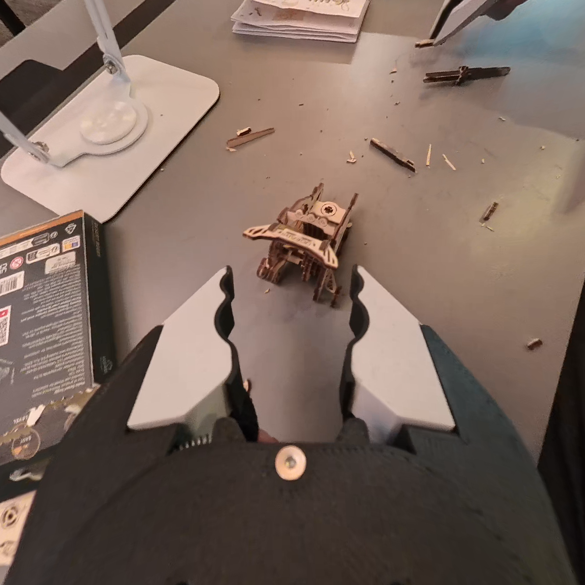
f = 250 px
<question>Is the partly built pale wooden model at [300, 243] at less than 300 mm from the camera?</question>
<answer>Yes</answer>
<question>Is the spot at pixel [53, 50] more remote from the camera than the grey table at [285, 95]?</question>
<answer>Yes</answer>
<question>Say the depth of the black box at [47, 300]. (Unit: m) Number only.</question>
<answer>0.190</answer>
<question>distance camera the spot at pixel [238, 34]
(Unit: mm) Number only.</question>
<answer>324</answer>
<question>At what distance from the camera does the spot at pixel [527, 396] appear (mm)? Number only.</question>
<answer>168</answer>
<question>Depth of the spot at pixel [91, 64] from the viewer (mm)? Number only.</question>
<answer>328</answer>
